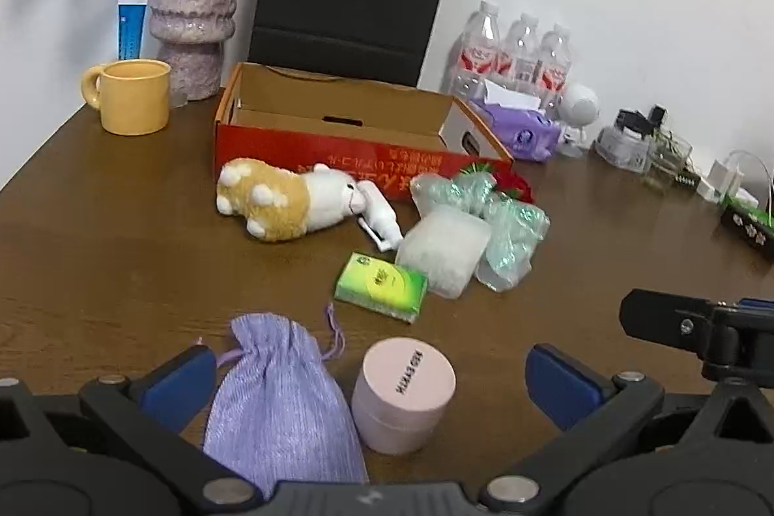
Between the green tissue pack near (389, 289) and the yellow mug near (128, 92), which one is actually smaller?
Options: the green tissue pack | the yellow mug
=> the green tissue pack
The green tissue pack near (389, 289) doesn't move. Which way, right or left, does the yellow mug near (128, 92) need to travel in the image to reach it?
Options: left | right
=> right
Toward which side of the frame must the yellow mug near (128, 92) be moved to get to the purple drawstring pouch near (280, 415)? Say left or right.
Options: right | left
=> right
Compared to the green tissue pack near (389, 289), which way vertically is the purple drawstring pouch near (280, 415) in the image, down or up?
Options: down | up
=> down
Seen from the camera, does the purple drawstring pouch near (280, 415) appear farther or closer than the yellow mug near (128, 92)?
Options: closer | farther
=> closer
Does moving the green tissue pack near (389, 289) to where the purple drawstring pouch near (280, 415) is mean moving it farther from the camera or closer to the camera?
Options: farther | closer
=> closer
